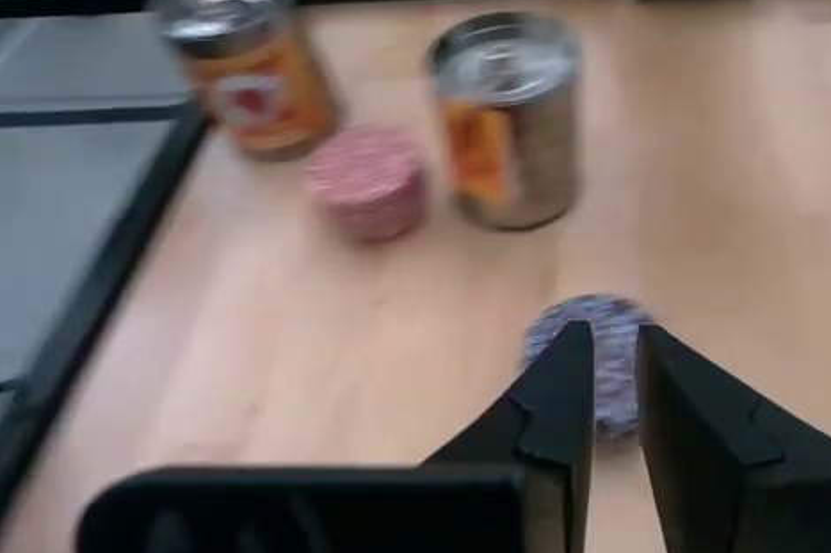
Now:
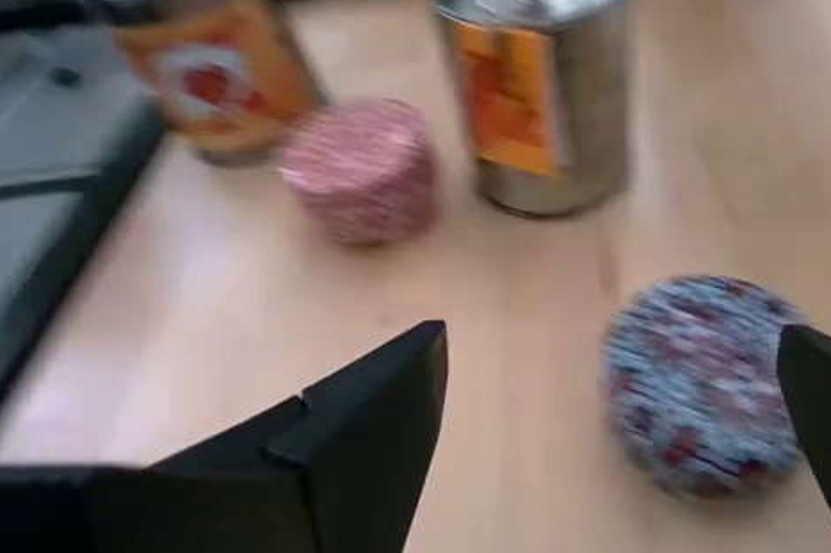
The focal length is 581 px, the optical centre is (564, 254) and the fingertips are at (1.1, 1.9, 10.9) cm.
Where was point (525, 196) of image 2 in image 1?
[492, 214]
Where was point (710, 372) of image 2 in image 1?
[593, 365]
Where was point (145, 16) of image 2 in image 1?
[208, 55]
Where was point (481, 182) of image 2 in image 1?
[460, 196]
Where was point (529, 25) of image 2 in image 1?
[494, 102]
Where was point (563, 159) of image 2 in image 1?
[516, 194]
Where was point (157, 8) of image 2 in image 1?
[218, 48]
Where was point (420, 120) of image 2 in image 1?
[415, 147]
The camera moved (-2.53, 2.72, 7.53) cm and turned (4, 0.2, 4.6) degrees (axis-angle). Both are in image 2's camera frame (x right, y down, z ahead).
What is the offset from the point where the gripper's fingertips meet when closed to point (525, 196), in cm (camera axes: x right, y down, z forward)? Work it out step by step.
Same point in image 1: (492, 214)
Lens distortion: small
Without the rotation = (492, 214) rotated by (-4, -0.2, -4.6) degrees = (489, 261)
Disparity in y = 261 − 196 = 65 px
Pixels from centre = 261 − 254 = 7 px
Depth = (focal length × move down − pixels from centre × move ahead) ÷ disparity = (581 × 2.72 − 7 × 7.53) ÷ 65 = (1580.32 − 52.71) ÷ 65 = 1527.61 ÷ 65 = 23.5 cm
Right of the camera = (x − centre x) × depth ÷ focal length = (525 − 564) × 23.5 ÷ 581 = -1.6 cm
Down from the camera = (y − centre y) × depth ÷ focal length = (196 − 254) × 23.5 ÷ 581 = -2.3 cm
Offset = (right, down, depth) − fingertips = (-1.6, -2.3, 23.5) − (1.1, 1.9, 10.9) = (-2.7, -4.2, 12.6) cm
Between the fingers? no
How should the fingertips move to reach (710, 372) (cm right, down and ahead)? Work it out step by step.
Same point in image 1: (593, 365)
Lens distortion: small
Without the rotation = (593, 365) rotated by (-4, -0.2, -4.6) degrees = (602, 405)
Disparity in x = 602 − 710 = -108 px
Pixels from centre = 602 − 564 = 38 px
Depth = (focal length × move right − pixels from centre × move ahead) ÷ disparity = (581 × (-2.53) − 38 × 7.53) ÷ (-108) = (-1469.93 − 286.14) ÷ (-108) = -1756.07 ÷ (-108) = 16.3 cm
Right of the camera = (x − centre x) × depth ÷ focal length = (710 − 564) × 16.3 ÷ 581 = 4.1 cm
Down from the camera = (y − centre y) × depth ÷ focal length = (372 − 254) × 16.3 ÷ 581 = 3.3 cm
Offset = (right, down, depth) − fingertips = (4.1, 3.3, 16.3) − (1.1, 1.9, 10.9) = (3.0, 1.4, 5.4) cm
Between the fingers? no
